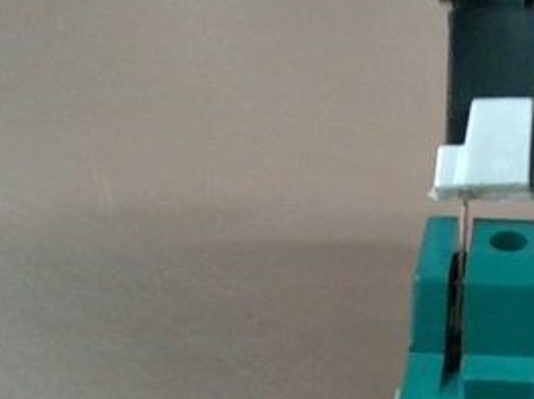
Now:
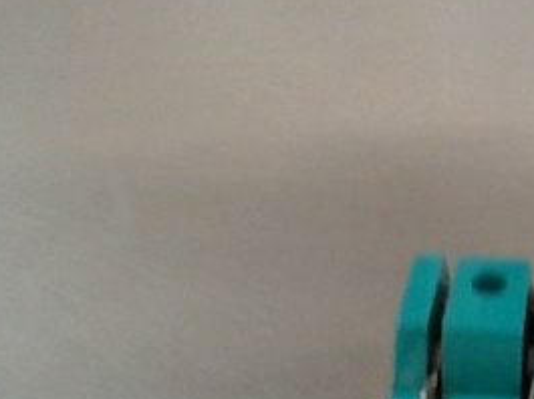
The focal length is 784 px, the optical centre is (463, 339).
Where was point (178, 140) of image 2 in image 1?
[162, 133]
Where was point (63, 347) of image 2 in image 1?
[48, 329]
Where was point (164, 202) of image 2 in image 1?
[150, 190]
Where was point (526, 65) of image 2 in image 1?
hidden
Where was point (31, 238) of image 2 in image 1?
[10, 225]
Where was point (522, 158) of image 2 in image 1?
hidden
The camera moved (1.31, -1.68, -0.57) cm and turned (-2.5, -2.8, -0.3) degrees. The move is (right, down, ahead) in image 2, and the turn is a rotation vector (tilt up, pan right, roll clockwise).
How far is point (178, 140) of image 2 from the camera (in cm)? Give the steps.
Same point in image 1: (162, 133)
Lens distortion: small
Corrected for the turn = (162, 133) rotated by (2.5, 2.8, 0.3) degrees = (203, 98)
Shift in y = 98 - 140 = -42 px
Pixels from centre = 98 - 339 = -241 px
Depth = (focal length * move down - pixels from centre * move ahead) / shift = (784 * (-1.68) - (-241) * (-0.57)) / (-42) = (-1317.12 - 137.37) / (-42) = -1454.49 / (-42) = 34.6 cm
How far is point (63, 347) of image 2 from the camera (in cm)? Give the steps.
Same point in image 1: (48, 329)
Lens distortion: small
Corrected for the turn = (48, 329) rotated by (2.5, 2.8, 0.3) degrees = (95, 293)
Shift in y = 293 - 347 = -54 px
Pixels from centre = 293 - 339 = -46 px
Depth = (focal length * move down - pixels from centre * move ahead) / shift = (784 * (-1.68) - (-46) * (-0.57)) / (-54) = (-1317.12 - 26.22) / (-54) = -1343.34 / (-54) = 24.9 cm
